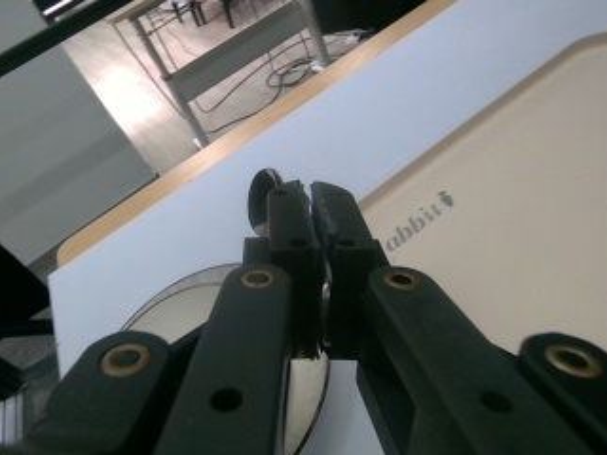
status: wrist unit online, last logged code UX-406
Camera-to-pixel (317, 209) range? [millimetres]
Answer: 113 mm.
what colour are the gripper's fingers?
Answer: the gripper's fingers are black.
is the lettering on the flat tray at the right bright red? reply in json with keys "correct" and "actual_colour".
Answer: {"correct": false, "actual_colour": "grey"}
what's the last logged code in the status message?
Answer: the last logged code is UX-406.
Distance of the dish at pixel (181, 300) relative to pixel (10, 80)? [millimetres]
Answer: 1696 mm.
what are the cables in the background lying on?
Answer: the cables are lying on the floor.
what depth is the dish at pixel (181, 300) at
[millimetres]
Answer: 259 mm.
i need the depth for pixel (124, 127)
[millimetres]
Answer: 2783 mm.
